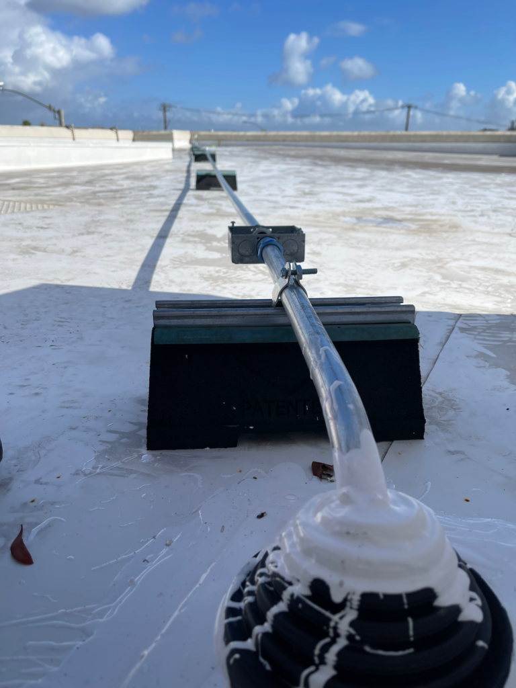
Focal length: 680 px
Operator: How wide is the white sealant blob on boot, for grasping purposes?
[A] 2.1 cm
[B] 5.9 cm
[C] 3.6 cm
[D] 9.9 cm
Robot: D
Operator: Okay, and how long is the green strip on support block seen at <282, 333>?
[A] 48.8 cm
[B] 24.5 cm
Robot: B
Operator: For the log: distance between the green strip on support block seen at <282, 333> and the white sealant blob on boot seen at <371, 539>?
[A] 6.5 cm
[B] 29.2 cm
[C] 13.7 cm
Robot: B
